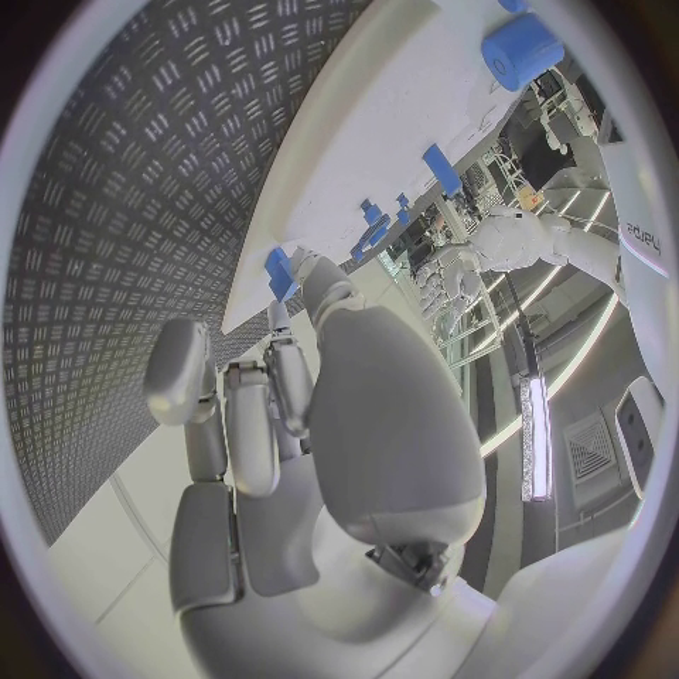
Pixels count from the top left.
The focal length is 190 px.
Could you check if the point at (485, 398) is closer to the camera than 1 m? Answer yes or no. No
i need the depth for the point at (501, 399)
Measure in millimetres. The camera is 2072 mm from the point at (501, 399).
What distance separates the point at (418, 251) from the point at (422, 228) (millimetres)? It's about 194 mm.
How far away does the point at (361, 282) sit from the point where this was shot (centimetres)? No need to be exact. It's roughly 129 cm from the lens.
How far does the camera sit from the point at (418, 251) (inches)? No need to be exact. It's about 70 in away.
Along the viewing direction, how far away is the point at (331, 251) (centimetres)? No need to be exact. Roughly 20 cm.
